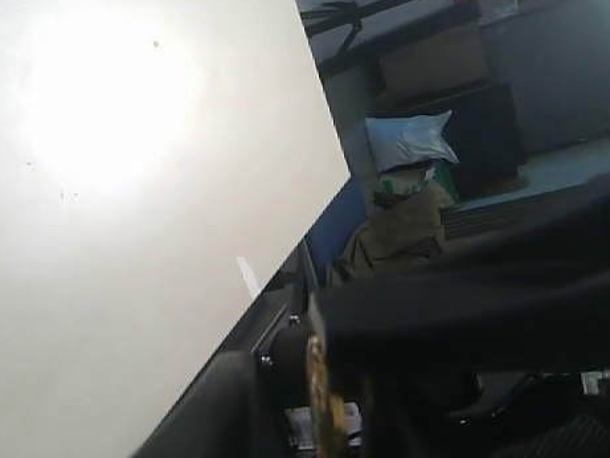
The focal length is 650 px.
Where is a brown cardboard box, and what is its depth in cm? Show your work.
Pixel: (449, 58)
Edges: (384, 75), (481, 50)
Span in pixels = sqrt((481 - 384)^2 + (75 - 50)^2) = 100 px
True span: about 51.4 cm
Depth = focal length * true span / span in pixels = 650 * 51.4 / 100 = 334.1 cm
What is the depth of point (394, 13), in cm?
205.7
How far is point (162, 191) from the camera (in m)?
0.468
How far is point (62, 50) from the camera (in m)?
0.403
